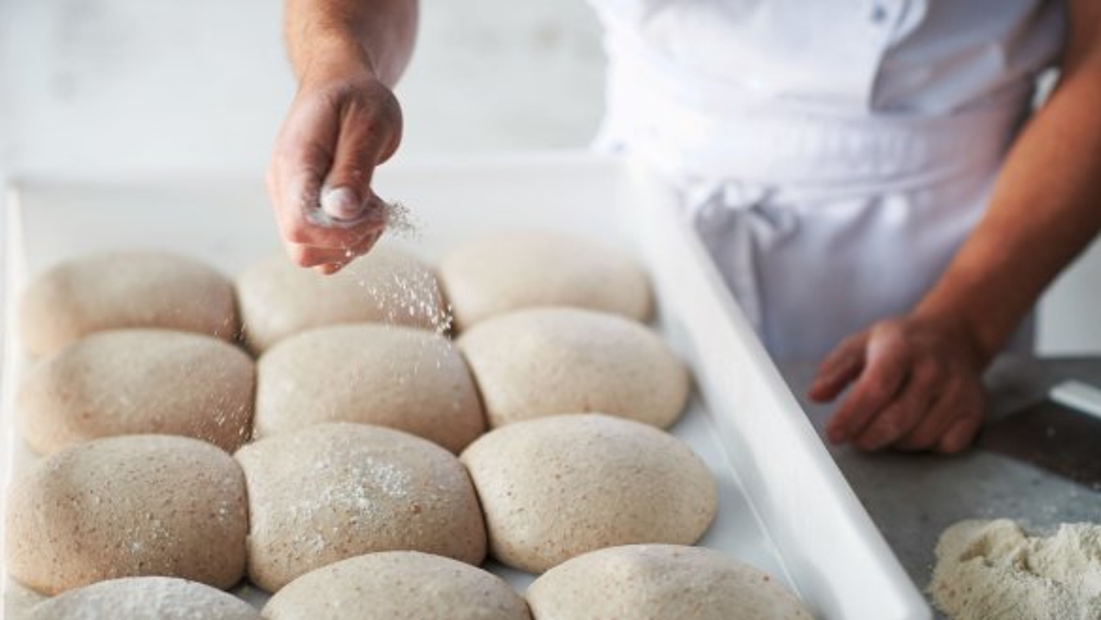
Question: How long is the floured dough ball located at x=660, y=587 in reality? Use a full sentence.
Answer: Judging from the image, the floured dough ball located at x=660, y=587 is about 125 millimetres long.

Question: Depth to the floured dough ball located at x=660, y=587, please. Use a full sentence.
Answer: In camera coordinates, the floured dough ball located at x=660, y=587 has a depth of 933 millimetres.

